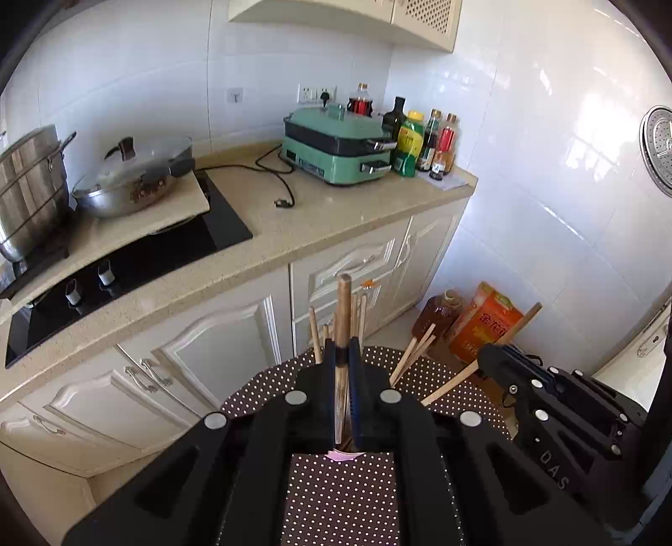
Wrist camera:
Input: Quick one: depth of the spot at pixel column 518, row 256 in cm? No need to be exact.
Output: 84
Input: What is the depth value of the spot at pixel column 134, row 365 in cm? No need to be exact.
Output: 40
Input: Can you measure the spot at pixel column 539, row 335 to the spot at pixel column 409, row 121 in cm? No need to be exact.
Output: 100
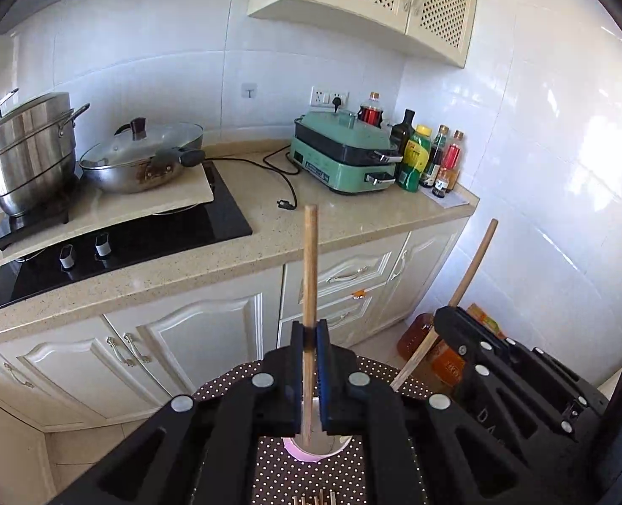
Input: Quick one: depth of the spot at pixel column 460, row 370 in cm? No need to be exact.
Output: 95
Input: What is the depth value of the spot at pixel column 204, row 134 in cm? No need to be exact.
Output: 79
Input: Can you measure the spot at pixel column 405, row 297 to the spot at pixel column 528, row 233 in cm? No need to be exact.
Output: 61
